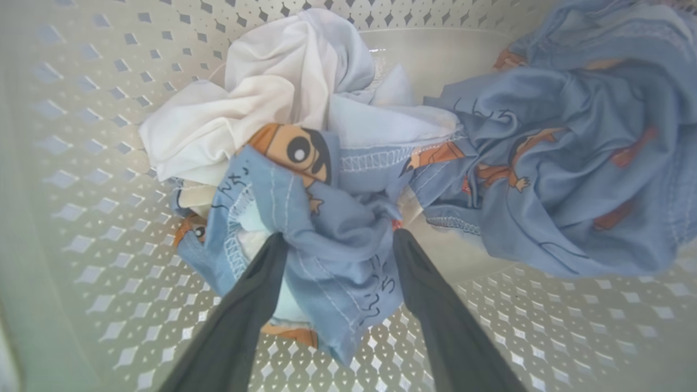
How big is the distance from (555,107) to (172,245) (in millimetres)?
188

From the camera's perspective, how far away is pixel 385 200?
0.116 m

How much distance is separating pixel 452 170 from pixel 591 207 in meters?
0.057

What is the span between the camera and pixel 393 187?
121mm

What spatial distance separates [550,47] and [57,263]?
0.206 metres

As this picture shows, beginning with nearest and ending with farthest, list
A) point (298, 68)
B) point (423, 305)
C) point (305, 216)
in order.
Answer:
point (423, 305) < point (305, 216) < point (298, 68)

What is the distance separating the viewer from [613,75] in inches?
3.75

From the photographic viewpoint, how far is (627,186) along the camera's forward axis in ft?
0.316

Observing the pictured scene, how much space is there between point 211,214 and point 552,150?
14.5cm

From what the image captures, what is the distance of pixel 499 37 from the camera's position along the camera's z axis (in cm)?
16.7

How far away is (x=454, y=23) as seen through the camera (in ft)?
0.540

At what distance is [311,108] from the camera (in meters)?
0.107

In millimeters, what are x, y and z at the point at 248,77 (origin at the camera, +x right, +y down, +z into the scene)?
(-42, -47, 113)

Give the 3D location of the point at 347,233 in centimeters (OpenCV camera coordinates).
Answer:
(0.0, 1.6, 9.7)

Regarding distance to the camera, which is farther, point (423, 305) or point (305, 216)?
point (305, 216)

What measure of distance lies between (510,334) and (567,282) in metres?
0.051

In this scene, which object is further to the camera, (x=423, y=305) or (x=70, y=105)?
(x=70, y=105)

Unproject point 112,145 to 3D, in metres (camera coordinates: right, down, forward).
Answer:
(-0.099, -0.018, 0.111)

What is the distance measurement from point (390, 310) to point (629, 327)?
11.7cm

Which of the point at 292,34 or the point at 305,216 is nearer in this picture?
the point at 305,216

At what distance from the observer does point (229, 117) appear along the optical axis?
10.8 cm

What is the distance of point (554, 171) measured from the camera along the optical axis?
4.22 inches

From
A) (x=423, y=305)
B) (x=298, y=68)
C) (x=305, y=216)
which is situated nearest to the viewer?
(x=423, y=305)
